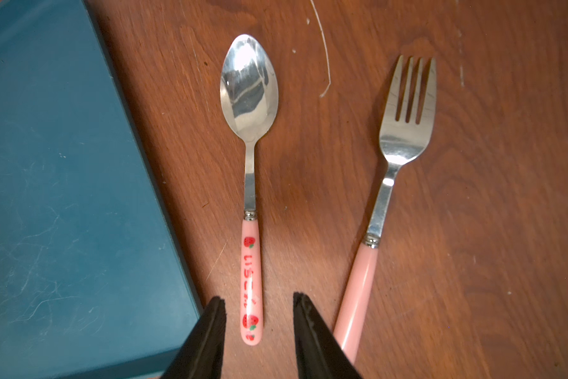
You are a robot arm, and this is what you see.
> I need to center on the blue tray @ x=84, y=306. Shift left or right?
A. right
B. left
B
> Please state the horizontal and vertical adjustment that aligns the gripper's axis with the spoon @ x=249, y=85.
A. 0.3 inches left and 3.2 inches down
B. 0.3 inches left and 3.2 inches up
B
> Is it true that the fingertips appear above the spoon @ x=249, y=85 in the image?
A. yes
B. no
B
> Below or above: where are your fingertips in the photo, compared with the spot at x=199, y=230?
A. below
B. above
A
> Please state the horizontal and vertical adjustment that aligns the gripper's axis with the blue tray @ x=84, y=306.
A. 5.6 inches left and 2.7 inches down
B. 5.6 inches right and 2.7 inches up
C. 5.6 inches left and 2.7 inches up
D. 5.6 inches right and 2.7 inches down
A
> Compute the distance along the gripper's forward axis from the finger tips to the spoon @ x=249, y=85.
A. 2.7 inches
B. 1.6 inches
A
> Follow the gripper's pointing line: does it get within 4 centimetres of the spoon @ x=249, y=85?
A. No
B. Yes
A
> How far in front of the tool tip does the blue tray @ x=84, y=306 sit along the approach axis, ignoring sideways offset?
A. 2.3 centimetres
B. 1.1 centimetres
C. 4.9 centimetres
C
